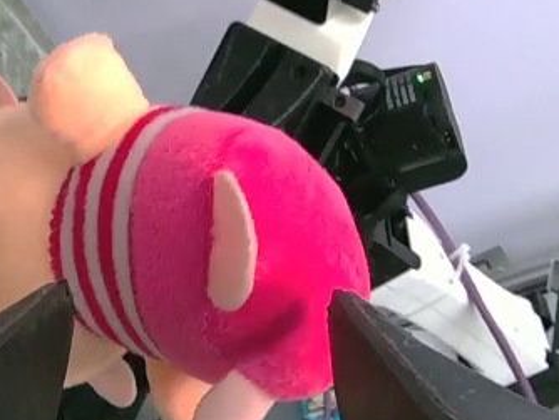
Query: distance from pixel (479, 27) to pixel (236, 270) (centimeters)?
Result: 61.2 centimetres.
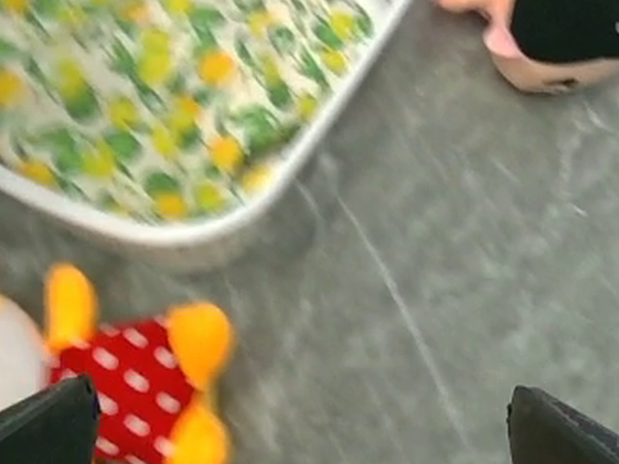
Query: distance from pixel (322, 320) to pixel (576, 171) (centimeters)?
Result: 22.9 centimetres.
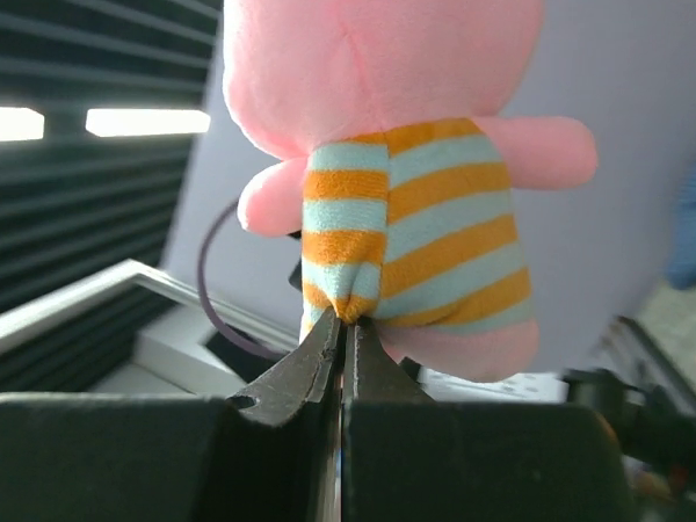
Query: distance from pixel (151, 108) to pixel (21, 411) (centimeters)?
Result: 365.3 centimetres.
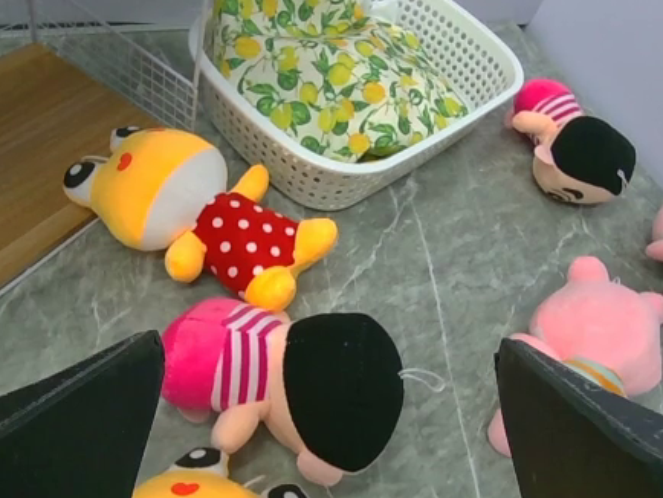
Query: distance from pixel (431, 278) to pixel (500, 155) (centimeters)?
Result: 22.9 centimetres.
